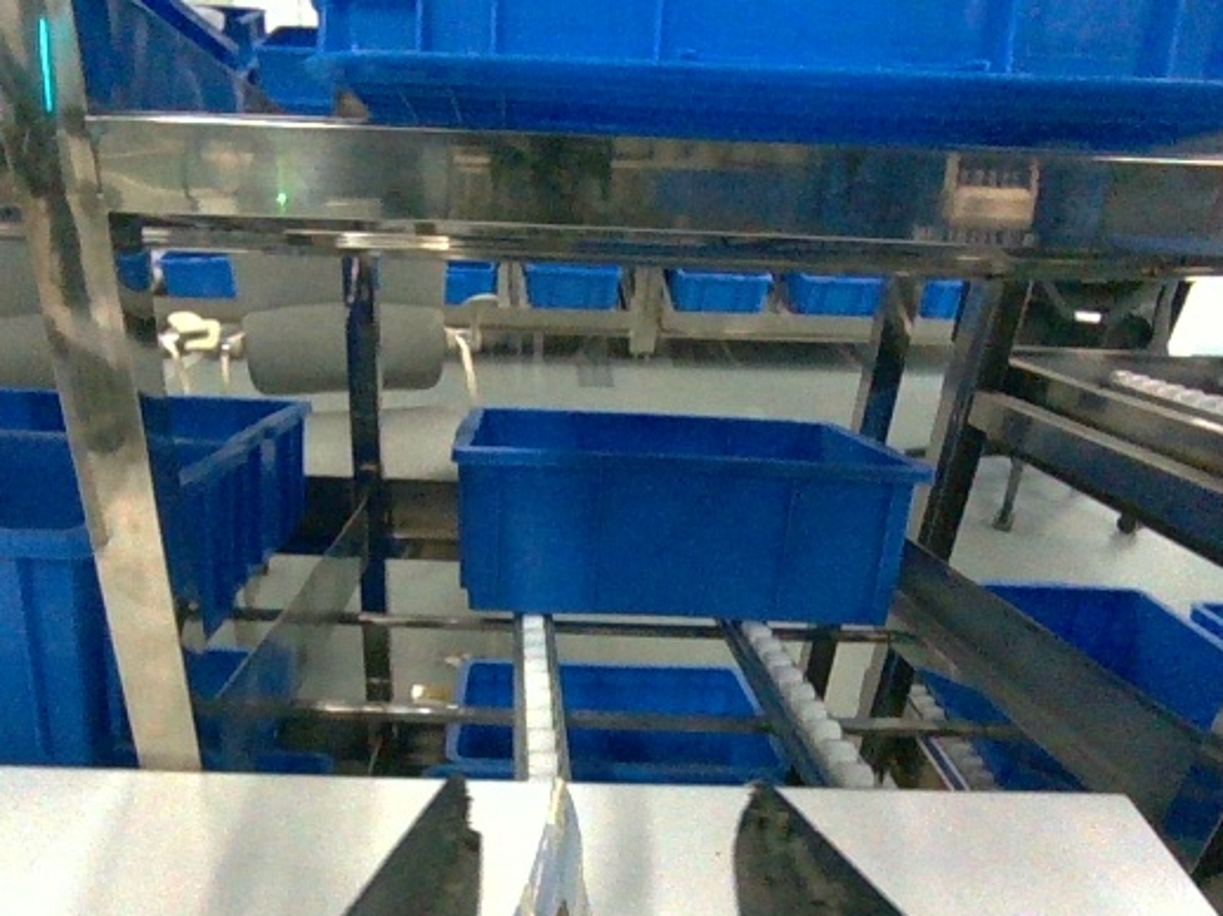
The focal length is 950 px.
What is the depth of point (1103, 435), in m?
0.89
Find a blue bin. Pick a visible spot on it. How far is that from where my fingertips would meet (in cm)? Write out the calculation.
Where the fingertips would meet: pixel (609, 802), depth ≈ 10.1 cm
Blue bin: pixel (567, 553), depth ≈ 95.2 cm
Ahead = object depth - fingertip depth = 95.2 - 10.1 = 85.1 cm
Right of the fingertips ≈ 3.4 cm
Down from the fingertips ≈ -5.8 cm
Distance = sqrt(ahead^2 + right^2 + down^2) = sqrt(85.1^2 + 3.4^2 + (-5.8)^2) = 85.4 cm
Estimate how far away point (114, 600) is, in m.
0.50
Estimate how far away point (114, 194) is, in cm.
39.9
